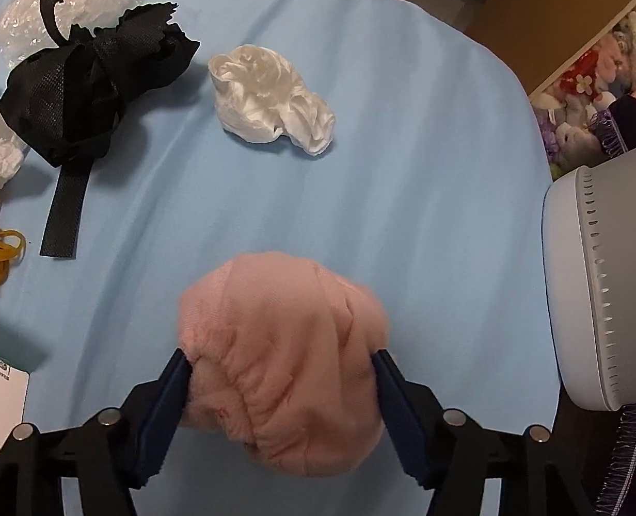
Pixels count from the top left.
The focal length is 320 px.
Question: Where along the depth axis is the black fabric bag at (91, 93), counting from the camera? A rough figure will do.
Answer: about 11 cm

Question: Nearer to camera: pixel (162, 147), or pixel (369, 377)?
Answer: pixel (369, 377)

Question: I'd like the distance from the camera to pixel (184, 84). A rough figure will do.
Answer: about 17 cm

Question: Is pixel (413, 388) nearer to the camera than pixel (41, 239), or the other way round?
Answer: pixel (413, 388)

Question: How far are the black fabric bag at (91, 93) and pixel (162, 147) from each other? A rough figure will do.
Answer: about 6 cm

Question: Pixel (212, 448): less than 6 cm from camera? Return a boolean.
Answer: false

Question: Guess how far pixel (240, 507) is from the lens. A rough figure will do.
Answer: about 12 cm

